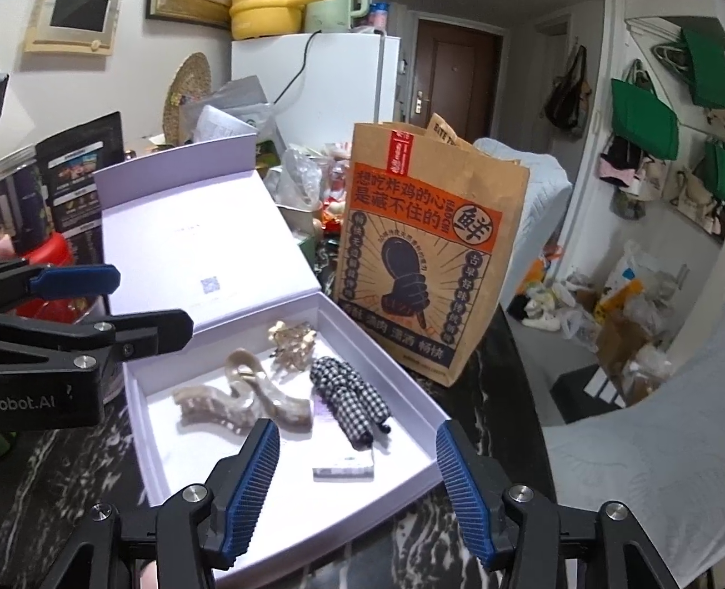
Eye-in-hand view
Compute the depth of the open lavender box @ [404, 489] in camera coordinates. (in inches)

about 8.1 inches

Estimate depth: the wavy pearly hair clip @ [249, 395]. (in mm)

about 271 millimetres

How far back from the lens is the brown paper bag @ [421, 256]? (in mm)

about 305 millimetres

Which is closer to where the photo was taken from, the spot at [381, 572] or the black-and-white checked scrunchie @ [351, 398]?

the spot at [381, 572]

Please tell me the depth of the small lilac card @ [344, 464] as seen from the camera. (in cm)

about 24.4 centimetres

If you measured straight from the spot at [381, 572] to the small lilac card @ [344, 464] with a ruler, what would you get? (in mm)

about 92 millimetres

